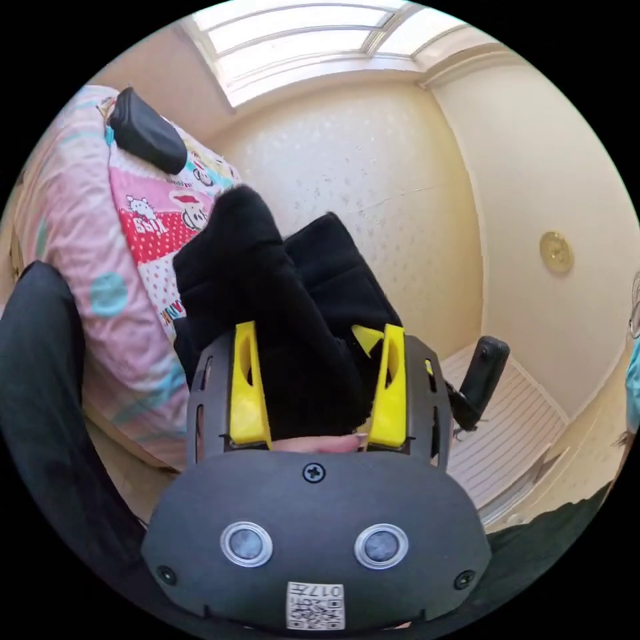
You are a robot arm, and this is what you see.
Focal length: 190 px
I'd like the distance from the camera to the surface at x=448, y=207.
The camera is 1527mm from the surface at x=448, y=207.
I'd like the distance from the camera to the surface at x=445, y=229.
The camera is 1643mm from the surface at x=445, y=229.
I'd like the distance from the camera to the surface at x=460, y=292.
The camera is 2044mm from the surface at x=460, y=292.
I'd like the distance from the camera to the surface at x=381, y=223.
The camera is 1608mm from the surface at x=381, y=223.
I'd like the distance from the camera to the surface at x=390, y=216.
The camera is 1576mm from the surface at x=390, y=216.
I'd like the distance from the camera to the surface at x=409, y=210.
The camera is 1548mm from the surface at x=409, y=210.
